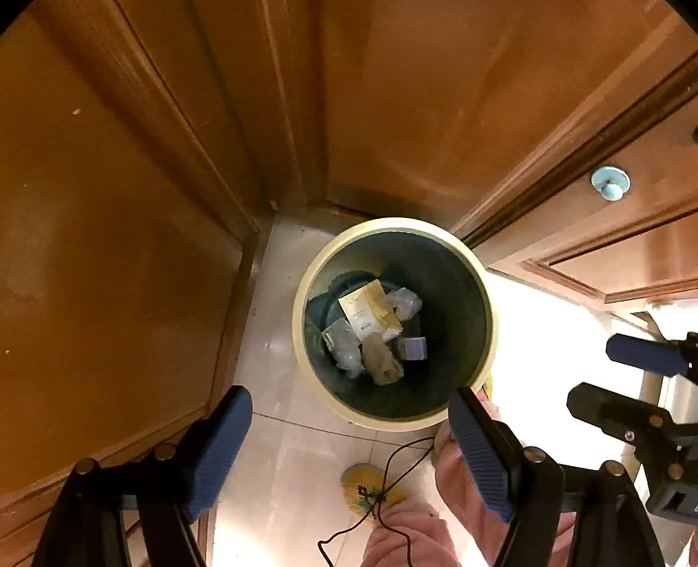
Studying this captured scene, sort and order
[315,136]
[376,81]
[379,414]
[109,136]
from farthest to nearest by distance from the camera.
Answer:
[379,414] → [315,136] → [376,81] → [109,136]

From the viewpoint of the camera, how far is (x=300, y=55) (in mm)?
180

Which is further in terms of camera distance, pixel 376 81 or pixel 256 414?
pixel 256 414

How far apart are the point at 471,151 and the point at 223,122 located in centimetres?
22.8

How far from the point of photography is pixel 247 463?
18.63 inches

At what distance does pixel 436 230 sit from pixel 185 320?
0.29m

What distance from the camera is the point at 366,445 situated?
50.0cm

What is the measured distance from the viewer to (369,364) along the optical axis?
490 mm

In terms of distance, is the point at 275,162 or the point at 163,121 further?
the point at 275,162

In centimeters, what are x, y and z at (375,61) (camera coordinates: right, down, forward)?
(1.9, -15.6, 17.5)

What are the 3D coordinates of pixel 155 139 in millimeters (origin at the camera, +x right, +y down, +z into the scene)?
(-132, -103, 167)

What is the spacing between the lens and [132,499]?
5.2 cm

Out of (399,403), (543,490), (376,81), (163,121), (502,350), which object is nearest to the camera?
(543,490)

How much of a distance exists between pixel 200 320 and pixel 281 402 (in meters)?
0.25

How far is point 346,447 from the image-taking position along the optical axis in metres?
0.50

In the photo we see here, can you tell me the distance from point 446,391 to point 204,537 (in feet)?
1.72

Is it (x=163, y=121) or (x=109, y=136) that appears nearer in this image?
(x=109, y=136)

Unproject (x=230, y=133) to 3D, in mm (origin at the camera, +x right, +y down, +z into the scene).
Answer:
(-118, -155, 272)

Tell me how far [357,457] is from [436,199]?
44.5cm

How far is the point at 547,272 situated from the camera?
0.45 meters

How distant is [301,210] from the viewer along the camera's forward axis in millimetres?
493

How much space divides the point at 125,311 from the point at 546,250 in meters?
0.48

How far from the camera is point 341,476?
1.588ft
